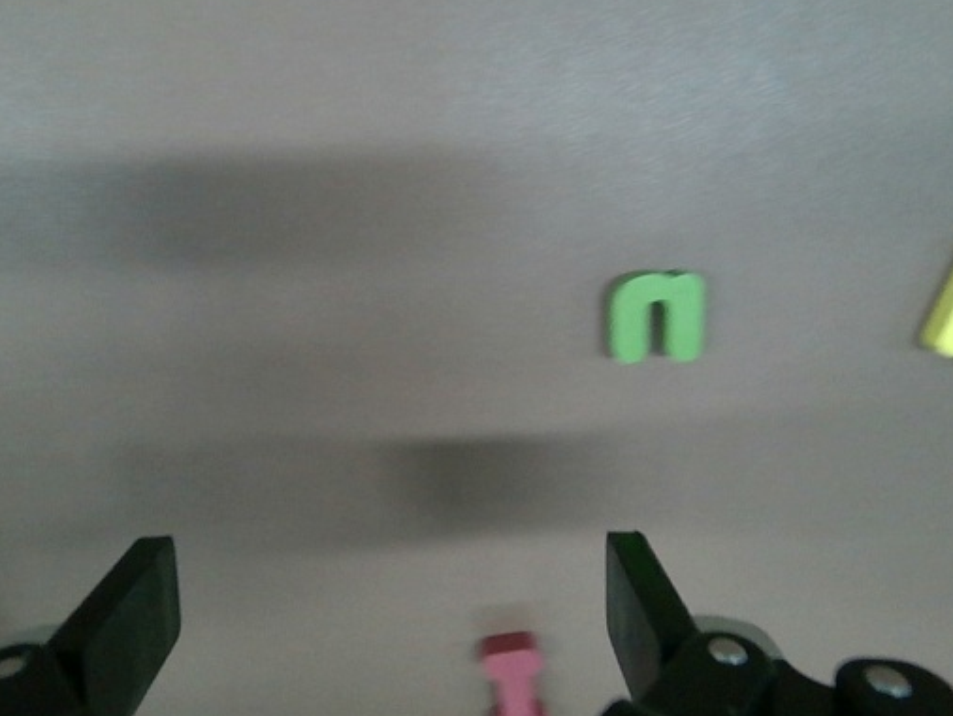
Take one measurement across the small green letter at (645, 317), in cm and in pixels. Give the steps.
True span ≈ 2.5 cm
Edge pixels: (609, 317), (703, 317)
Span in pixels = 703 − 609 = 94 px
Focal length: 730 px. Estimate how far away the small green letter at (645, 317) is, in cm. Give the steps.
Depth = focal length × true span / span in pixels = 730 × 2.5 / 94 = 19.4 cm
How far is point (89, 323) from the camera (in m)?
0.203
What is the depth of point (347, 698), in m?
0.223
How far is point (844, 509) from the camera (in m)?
0.209
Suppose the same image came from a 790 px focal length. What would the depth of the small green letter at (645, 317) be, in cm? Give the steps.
Depth = focal length × true span / span in pixels = 790 × 2.5 / 94 = 21.0 cm
